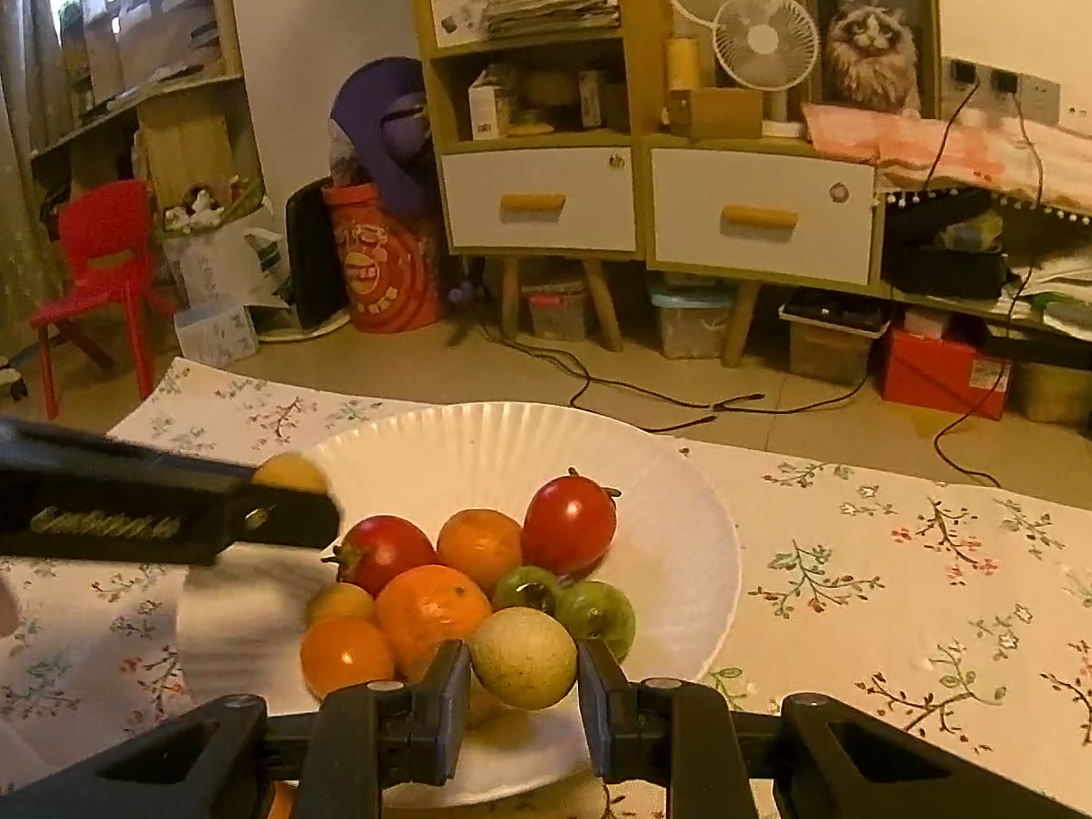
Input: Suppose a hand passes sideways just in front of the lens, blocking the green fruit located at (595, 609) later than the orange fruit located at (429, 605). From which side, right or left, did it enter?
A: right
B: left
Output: B: left
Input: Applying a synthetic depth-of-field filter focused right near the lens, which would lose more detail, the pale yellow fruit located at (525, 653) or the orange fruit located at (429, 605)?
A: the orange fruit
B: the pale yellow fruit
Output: A: the orange fruit
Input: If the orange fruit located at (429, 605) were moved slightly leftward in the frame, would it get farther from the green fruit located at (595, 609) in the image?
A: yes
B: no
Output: A: yes
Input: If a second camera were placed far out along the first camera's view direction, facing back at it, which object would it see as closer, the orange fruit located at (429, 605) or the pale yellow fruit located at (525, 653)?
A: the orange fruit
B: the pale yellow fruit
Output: A: the orange fruit
